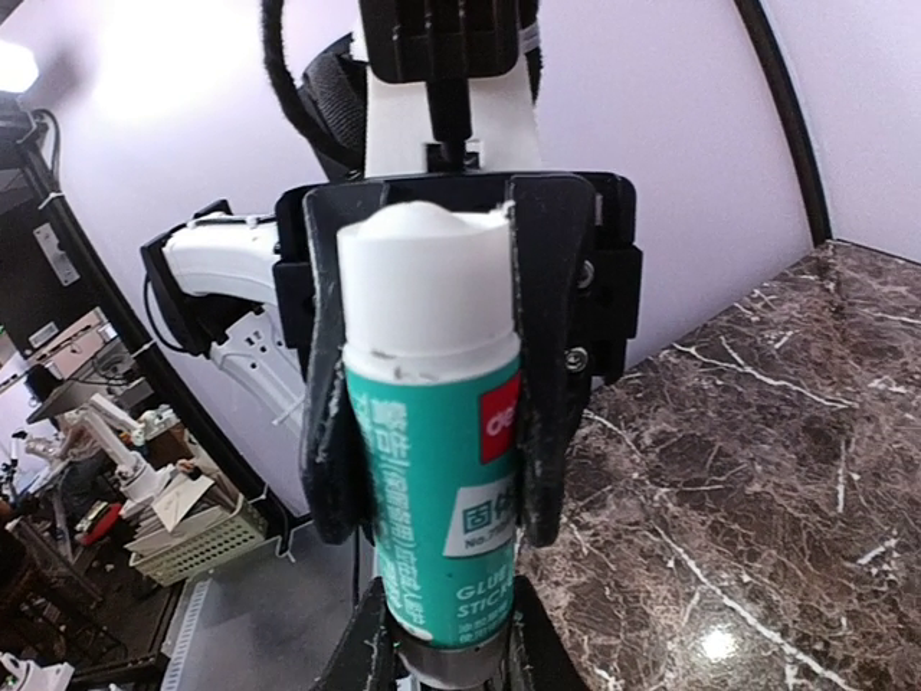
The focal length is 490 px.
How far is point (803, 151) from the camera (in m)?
0.602
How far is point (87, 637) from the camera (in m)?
1.841
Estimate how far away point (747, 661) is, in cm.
26.0
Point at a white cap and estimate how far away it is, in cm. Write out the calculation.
Location: (426, 269)
Edge pixels: (342, 281), (510, 276)
Size in pixels = sqrt((510 - 342)^2 + (281 - 276)^2) = 168 px
Actual size: about 1.9 cm
Distance from the camera = focal length * actual size / size in pixels = 490 * 1.9 / 168 = 5.5 cm
